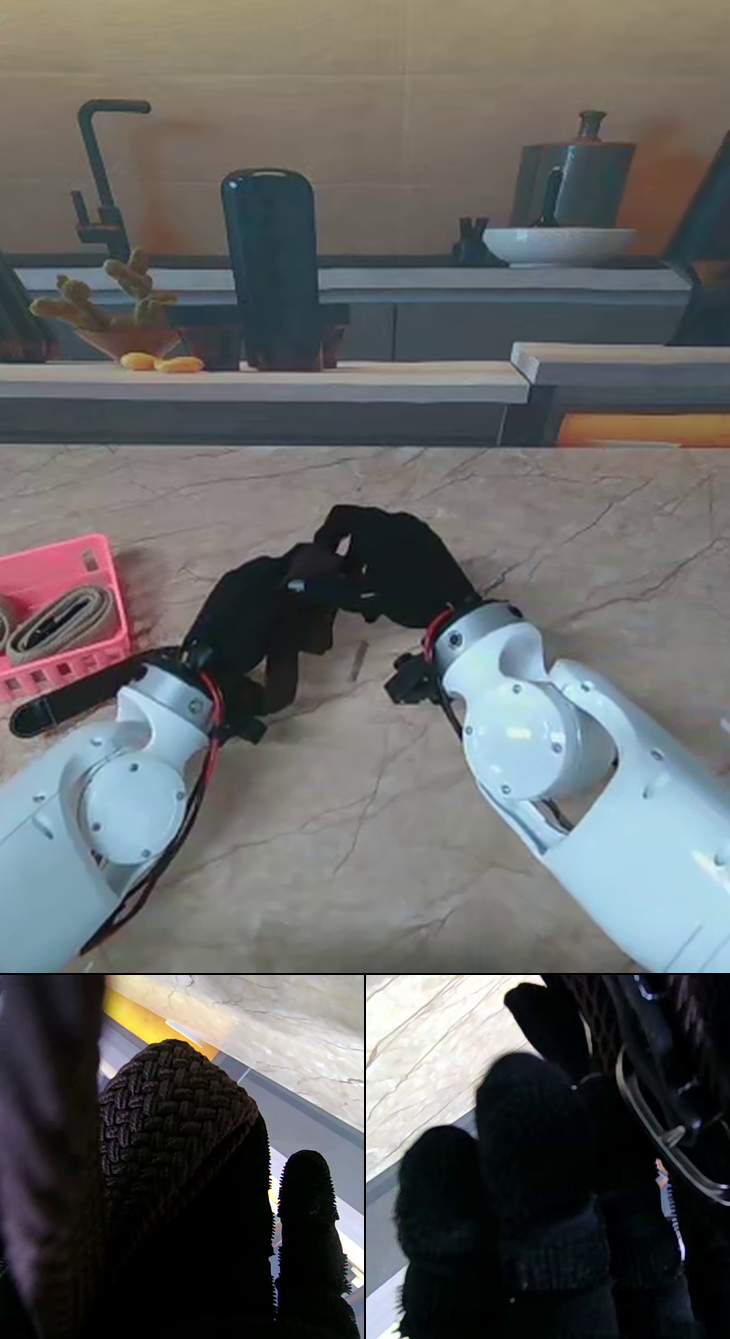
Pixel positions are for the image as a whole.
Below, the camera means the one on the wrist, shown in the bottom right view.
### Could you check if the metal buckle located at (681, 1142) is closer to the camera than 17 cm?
yes

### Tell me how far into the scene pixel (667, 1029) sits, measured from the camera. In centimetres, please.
8.1

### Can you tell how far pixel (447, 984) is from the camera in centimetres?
27.8

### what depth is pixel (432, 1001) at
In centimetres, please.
28.2

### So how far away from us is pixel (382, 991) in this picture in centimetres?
24.7

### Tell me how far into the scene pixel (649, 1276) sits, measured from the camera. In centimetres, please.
9.4

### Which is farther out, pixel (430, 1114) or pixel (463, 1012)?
pixel (430, 1114)

